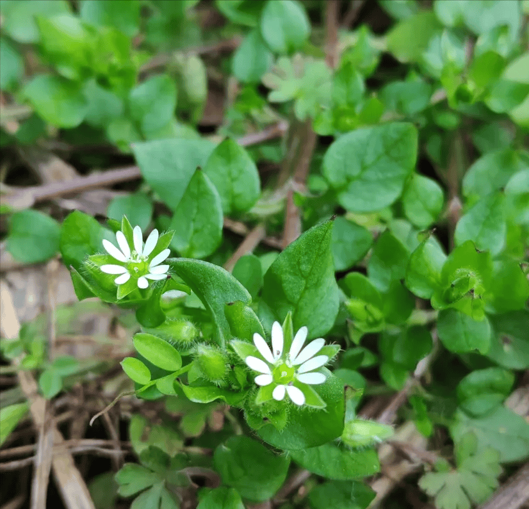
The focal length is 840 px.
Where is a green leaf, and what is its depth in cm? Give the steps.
Pixel: (305, 282)
Edge pixels: (298, 328), (312, 227)
Size in pixels = sqrt((312 - 298)^2 + (328 - 227)^2) = 102 px
True size ≈ 1.3 cm
Distance = focal length * true size / size in pixels = 840 * 1.3 / 102 = 10.7 cm
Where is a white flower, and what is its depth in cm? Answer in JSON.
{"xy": [287, 363], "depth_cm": 10.3}
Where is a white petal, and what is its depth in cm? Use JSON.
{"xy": [276, 340], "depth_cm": 10.4}
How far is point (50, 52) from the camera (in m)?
0.14
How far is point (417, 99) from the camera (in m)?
0.14
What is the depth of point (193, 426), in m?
0.13
